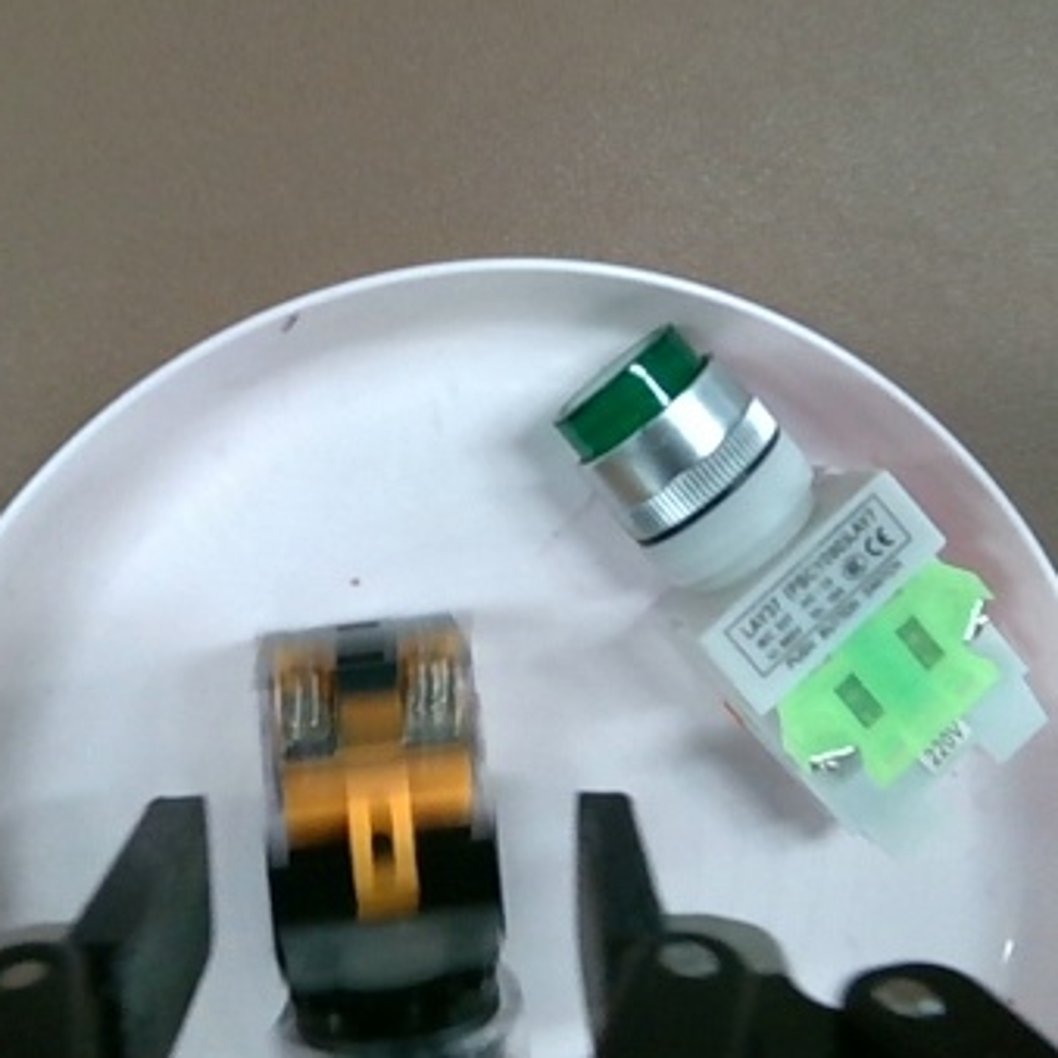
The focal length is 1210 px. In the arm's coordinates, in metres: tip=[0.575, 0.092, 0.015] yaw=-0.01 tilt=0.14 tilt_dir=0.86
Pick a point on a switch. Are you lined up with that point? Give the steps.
Switch: pixel (369, 791)
Going straight down, the gripper lands at: (393, 860)
Gap right in the picture ≈ -0.003 m
Gap up in the picture ≈ 0.014 m
Picture right, in the arm's axes = (cos(yaw), sin(yaw)) = (cos(-0.01), sin(-0.01)) = (1.000, -0.010)
Picture up, in the arm's axes = (-sin(yaw), cos(yaw)) = (0.010, 1.000)
Move = gap right · picture right + gap up · picture up = -0.003 · (1.000, -0.010) + 0.014 · (0.010, 1.000) = (-0.003, 0.014) m
Target = tip + move = (0.575, 0.092) + (-0.003, 0.014) = (0.572, 0.106) m
Length of the move = √((-0.003)² + 0.014²) = 0.014 m
Lined up (within 0.02 m)? 0.014 < 0.02, so yes
